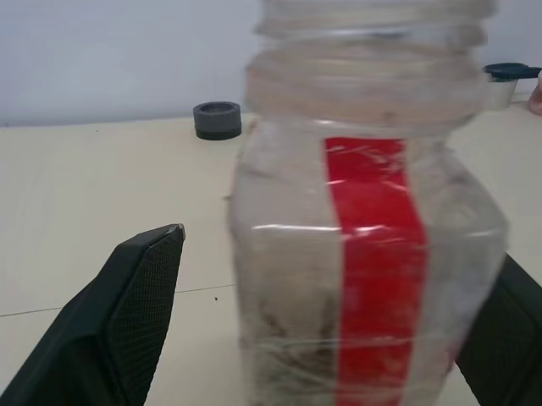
Q1. Can you tell how far the point at <144, 249> is from the camera?
A1. Roughly 7.5 centimetres.

Q2. Report the depth value at the point at <160, 308>.
A2. Roughly 8.0 centimetres.

Q3. Please verify whether the lens is less than 10 centimetres from the point at <124, 289>. (Y/N)
A3. Y.

Q4. The point at <301, 300> or the point at <492, 101>, farther from camera?
A4. The point at <492, 101>.

Q5. I'd like the distance from the camera to the point at <168, 320>.
A5. Roughly 8.5 centimetres.

Q6. What's the depth of the point at <170, 278> in this frame?
A6. Roughly 8.8 centimetres.

